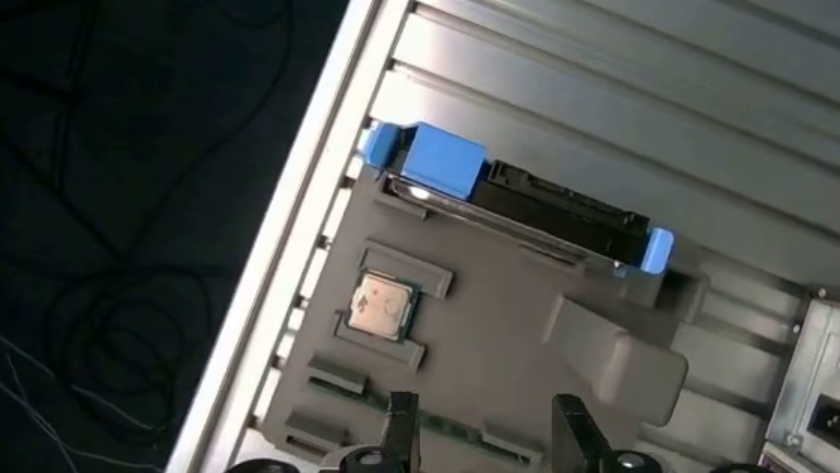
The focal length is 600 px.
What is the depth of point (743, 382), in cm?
37.1
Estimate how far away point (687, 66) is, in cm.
37.6
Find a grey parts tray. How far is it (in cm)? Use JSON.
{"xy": [515, 326], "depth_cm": 36.3}
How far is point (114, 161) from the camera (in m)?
1.172
